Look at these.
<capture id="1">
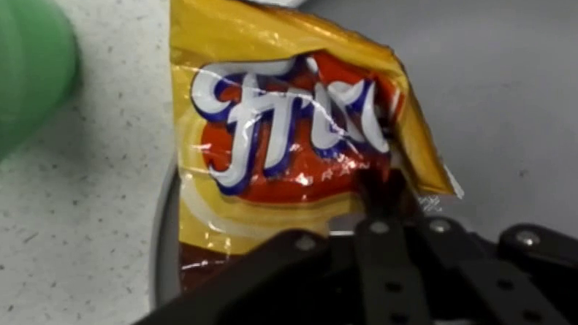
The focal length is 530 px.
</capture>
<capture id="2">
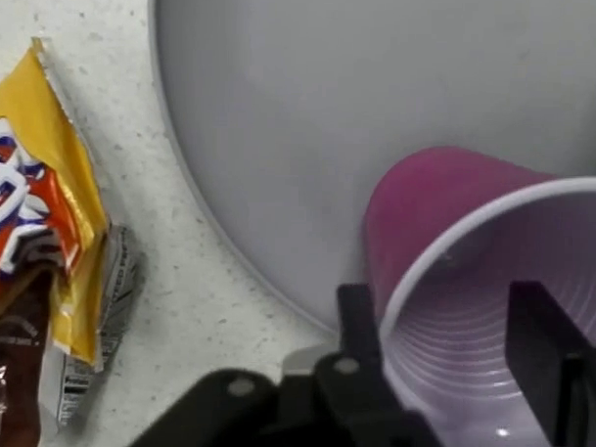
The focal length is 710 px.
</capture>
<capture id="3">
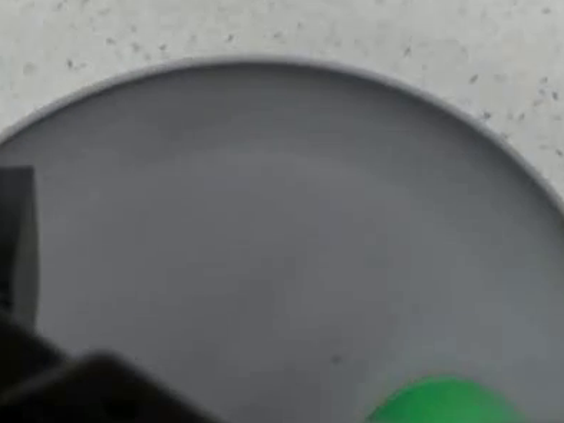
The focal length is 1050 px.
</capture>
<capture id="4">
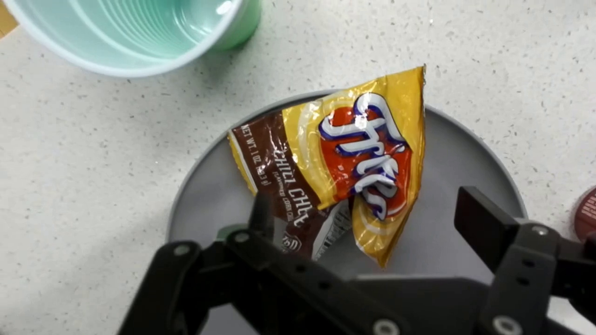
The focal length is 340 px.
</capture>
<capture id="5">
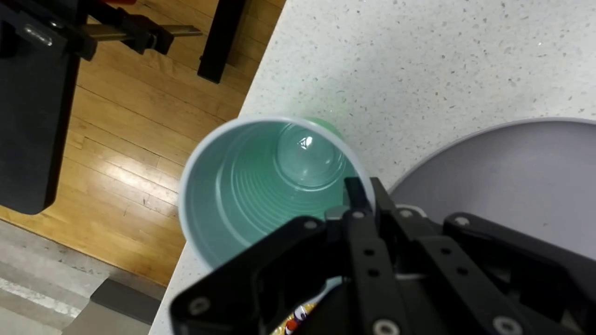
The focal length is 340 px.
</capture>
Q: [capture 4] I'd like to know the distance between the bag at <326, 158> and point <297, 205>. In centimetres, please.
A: 3.7
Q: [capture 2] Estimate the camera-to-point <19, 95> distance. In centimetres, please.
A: 25.8
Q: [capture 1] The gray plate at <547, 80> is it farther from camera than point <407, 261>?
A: Yes.
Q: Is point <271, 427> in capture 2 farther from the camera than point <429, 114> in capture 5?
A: No.
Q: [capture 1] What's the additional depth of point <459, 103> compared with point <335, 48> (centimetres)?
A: 6.1
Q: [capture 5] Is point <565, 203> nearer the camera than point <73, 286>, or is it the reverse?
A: point <565, 203>
